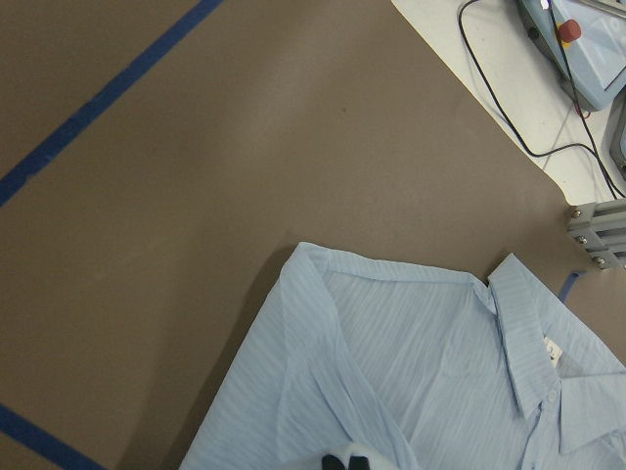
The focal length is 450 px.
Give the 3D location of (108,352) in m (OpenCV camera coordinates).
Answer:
(-0.114, 0.063, 0.252)

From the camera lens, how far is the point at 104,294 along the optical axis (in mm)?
255

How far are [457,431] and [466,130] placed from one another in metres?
0.254

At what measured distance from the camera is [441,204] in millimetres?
384

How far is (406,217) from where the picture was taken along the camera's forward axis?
363mm

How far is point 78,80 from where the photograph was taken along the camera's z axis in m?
0.266

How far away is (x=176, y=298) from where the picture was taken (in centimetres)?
27.3

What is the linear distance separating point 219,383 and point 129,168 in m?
0.140

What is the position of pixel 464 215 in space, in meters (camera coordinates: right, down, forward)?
(0.130, -0.019, 0.394)

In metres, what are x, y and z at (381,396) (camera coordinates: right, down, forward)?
(0.049, 0.113, 0.325)

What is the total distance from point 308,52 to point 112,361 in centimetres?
25.2

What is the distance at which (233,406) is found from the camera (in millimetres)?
278

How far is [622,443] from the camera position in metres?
0.448

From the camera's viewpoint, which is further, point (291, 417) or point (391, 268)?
point (391, 268)

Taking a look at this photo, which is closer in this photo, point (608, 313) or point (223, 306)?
point (223, 306)

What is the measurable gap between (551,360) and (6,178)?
0.447m

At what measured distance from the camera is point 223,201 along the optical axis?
0.296 m

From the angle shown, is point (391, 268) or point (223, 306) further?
point (391, 268)

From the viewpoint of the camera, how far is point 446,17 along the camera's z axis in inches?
22.62

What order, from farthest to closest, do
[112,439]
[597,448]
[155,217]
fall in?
[597,448] → [155,217] → [112,439]

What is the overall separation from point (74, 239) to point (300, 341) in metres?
0.151

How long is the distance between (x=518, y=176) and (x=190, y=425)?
14.09 inches

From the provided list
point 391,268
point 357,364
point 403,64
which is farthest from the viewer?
point 403,64
